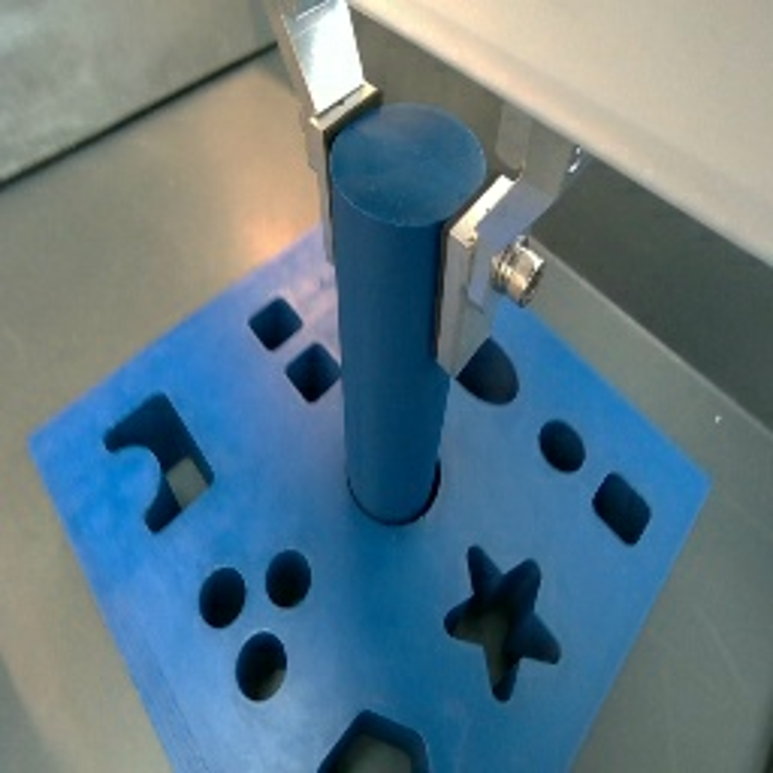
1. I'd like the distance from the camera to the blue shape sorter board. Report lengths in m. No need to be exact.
Roughly 0.18m.
